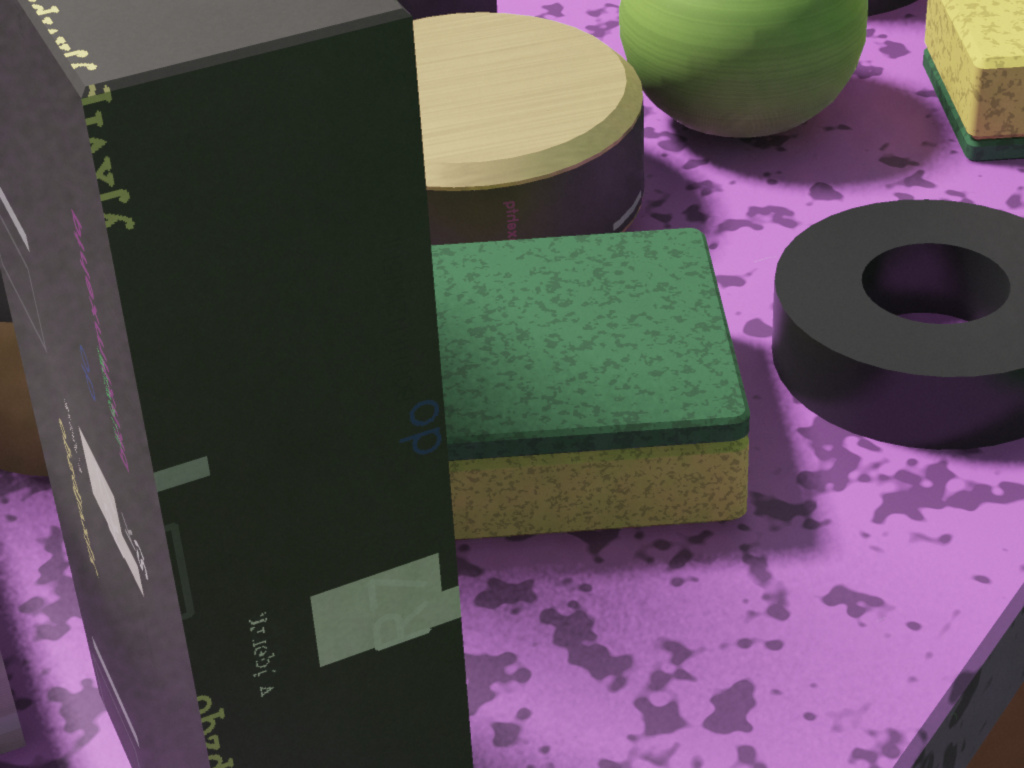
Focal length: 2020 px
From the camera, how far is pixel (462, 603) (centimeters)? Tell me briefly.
From the viewpoint of this photo, pixel (462, 603) is 39.2 cm away.
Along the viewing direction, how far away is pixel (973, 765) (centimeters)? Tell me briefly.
The camera is separated from pixel (973, 765) by 160.1 cm.
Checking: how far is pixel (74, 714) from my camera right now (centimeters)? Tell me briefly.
The camera sees pixel (74, 714) at a depth of 37.3 cm.
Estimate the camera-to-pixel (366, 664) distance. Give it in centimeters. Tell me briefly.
Looking through the camera, pixel (366, 664) is about 26.6 cm away.
